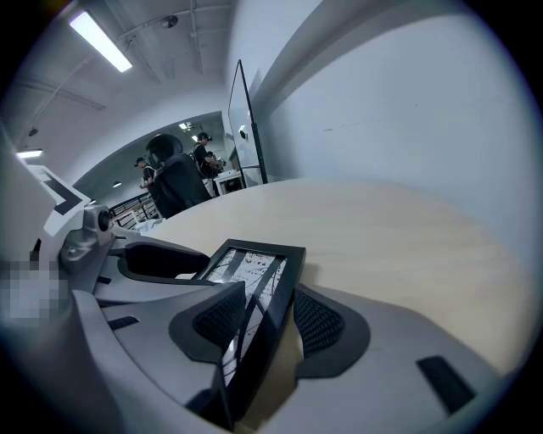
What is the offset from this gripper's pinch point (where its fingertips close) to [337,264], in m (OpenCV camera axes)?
(0.097, 0.010, 0.049)

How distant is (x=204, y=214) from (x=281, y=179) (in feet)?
3.915

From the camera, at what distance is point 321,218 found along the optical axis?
27.4 cm

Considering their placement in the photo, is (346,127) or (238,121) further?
(238,121)

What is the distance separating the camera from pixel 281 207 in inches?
14.84

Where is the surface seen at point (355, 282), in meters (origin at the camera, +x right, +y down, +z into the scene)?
(0.100, 0.076, 0.124)

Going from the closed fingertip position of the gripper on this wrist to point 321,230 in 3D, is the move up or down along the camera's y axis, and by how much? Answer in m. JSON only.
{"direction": "up", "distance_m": 0.028}

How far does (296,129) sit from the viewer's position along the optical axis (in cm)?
86.3

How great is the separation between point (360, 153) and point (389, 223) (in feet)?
1.531

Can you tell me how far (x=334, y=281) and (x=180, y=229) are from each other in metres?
0.438

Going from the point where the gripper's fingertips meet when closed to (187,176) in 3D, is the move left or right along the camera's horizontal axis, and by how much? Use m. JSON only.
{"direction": "left", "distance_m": 0.444}

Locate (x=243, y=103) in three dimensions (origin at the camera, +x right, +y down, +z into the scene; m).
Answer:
(-0.220, -0.943, 0.833)

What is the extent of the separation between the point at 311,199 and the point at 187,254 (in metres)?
0.355

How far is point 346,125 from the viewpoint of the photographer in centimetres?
48.6

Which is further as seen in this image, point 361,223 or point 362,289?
point 361,223

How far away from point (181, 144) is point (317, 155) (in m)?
0.829

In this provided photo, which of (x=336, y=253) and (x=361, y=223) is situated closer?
(x=336, y=253)

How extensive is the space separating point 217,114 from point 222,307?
3496 millimetres

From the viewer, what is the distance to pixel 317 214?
293 millimetres

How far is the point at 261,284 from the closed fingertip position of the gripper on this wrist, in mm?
14

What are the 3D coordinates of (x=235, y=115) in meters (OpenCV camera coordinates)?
(-0.407, -1.187, 1.217)

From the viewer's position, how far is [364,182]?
0.441 meters

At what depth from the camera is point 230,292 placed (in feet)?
0.293

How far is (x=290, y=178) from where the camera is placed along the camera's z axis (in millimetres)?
1268

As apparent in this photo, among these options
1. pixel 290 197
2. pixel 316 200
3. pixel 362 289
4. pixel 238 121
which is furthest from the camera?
pixel 238 121

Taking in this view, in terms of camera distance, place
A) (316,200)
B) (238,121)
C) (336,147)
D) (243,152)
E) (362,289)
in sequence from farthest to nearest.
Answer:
(243,152), (238,121), (336,147), (316,200), (362,289)

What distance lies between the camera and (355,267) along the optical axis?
0.470 feet
